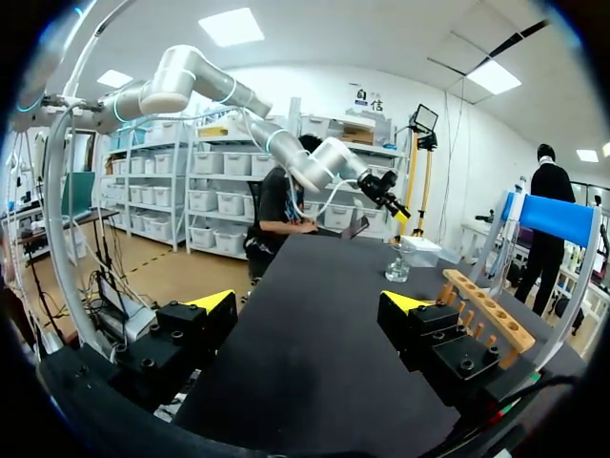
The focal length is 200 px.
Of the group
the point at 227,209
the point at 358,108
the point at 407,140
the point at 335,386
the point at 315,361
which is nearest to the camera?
the point at 335,386

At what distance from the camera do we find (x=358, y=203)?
1837 mm

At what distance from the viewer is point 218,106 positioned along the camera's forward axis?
2263mm

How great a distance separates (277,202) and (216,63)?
2.566m

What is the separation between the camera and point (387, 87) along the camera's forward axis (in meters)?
2.062

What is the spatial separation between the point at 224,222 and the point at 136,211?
1649 mm

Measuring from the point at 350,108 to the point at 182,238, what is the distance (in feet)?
8.811

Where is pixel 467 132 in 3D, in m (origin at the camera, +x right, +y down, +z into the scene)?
(2.342, -1.339, 2.049)

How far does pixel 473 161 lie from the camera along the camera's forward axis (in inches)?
83.72

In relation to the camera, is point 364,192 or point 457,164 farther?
point 457,164

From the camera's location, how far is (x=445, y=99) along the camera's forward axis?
6.526ft

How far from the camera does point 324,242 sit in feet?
2.340

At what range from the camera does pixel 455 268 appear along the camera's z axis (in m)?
0.527

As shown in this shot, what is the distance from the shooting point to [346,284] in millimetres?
420

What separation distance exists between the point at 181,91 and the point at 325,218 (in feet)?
5.456

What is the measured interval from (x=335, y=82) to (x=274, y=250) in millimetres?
2201

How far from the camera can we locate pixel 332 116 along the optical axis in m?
1.774

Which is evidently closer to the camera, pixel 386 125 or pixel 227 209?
pixel 227 209

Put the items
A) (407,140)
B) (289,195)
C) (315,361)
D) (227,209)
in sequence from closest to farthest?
(315,361)
(289,195)
(407,140)
(227,209)

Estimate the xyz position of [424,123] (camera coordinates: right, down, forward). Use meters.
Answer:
(1.085, -0.931, 1.493)

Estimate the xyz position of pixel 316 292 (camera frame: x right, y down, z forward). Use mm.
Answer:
(16, 136, 380)

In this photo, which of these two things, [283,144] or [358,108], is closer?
[283,144]

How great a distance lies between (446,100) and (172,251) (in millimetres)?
4265
